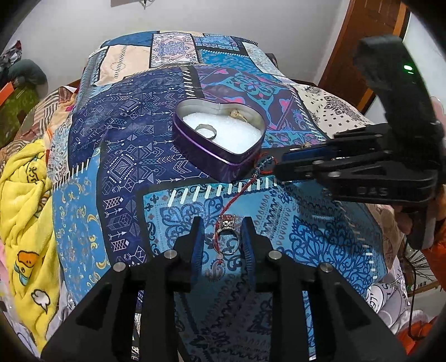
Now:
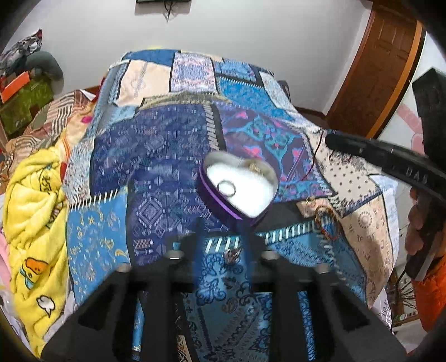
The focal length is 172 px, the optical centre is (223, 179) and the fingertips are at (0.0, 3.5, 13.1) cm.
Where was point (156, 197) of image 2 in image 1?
[128, 152]
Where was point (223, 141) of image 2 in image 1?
[202, 95]
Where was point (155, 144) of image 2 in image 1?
[129, 105]
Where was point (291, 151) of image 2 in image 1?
[278, 101]
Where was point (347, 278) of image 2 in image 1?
[361, 233]
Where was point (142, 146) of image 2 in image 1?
[117, 109]
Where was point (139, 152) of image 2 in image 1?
[113, 114]
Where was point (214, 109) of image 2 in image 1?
[192, 69]
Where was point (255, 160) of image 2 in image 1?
[237, 106]
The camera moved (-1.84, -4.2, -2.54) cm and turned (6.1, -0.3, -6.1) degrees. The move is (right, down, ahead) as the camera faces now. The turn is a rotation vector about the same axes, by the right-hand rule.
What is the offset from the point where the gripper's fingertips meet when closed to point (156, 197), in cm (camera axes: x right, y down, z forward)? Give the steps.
Same point in image 1: (128, 152)
Lens distortion: too large to triangulate
Estimated depth ≈ 18.5 cm
Right of the camera ≈ -7.7 cm
Down from the camera ≈ 2.1 cm
Offset = (right, down, depth) - fingertips = (-7.7, 2.1, 18.5) - (0.0, 3.5, 13.1) = (-7.7, -1.4, 5.4) cm
Between the fingers? no
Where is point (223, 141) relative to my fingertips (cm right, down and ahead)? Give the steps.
Same point in image 1: (202, 95)
Lens distortion: too large to triangulate
Estimated depth ≈ 27.0 cm
Right of the camera = (x - centre x) × depth / focal length = (223 - 223) × 27.0 / 172 = 0.0 cm
Down from the camera = (y - centre y) × depth / focal length = (141 - 179) × 27.0 / 172 = -6.0 cm
Offset = (right, down, depth) - fingertips = (0.0, -6.0, 27.0) - (0.0, 3.5, 13.1) = (0.0, -9.5, 13.9) cm
Between the fingers? no
